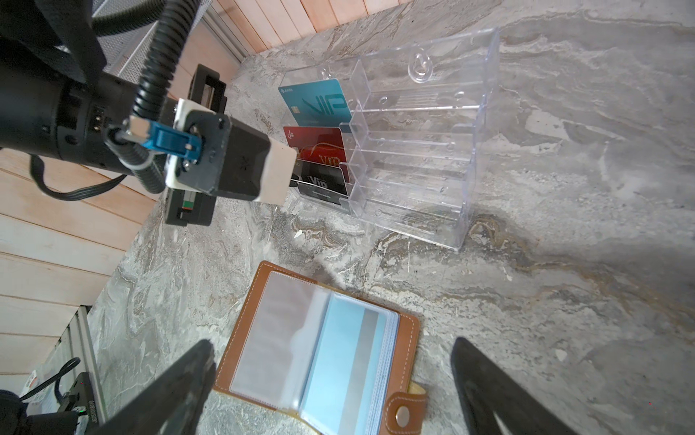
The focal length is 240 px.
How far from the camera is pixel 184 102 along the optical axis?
11.6 centimetres

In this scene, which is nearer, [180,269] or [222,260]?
[222,260]

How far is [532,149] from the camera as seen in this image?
0.197 metres

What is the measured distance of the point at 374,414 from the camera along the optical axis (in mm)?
175

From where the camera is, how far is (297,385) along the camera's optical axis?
20.9cm

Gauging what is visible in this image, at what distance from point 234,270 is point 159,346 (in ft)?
0.524

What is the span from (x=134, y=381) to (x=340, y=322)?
0.348 metres

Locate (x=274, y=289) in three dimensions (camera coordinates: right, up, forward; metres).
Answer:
(-0.053, -0.067, 0.227)

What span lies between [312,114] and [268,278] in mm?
158

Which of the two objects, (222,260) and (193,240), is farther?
(193,240)

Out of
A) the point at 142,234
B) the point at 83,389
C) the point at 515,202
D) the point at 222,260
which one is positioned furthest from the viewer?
the point at 142,234

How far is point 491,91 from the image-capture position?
237 millimetres

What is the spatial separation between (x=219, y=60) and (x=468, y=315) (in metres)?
0.803

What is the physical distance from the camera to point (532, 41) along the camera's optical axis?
0.773ft

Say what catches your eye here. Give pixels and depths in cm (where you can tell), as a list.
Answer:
- pale blue credit card (338, 358): 20.2 cm
- clear acrylic rack (421, 131)

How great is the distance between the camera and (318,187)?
0.265 metres

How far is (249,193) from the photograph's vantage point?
4.40 inches

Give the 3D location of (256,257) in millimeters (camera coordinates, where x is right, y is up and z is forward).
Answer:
(-98, -54, 320)
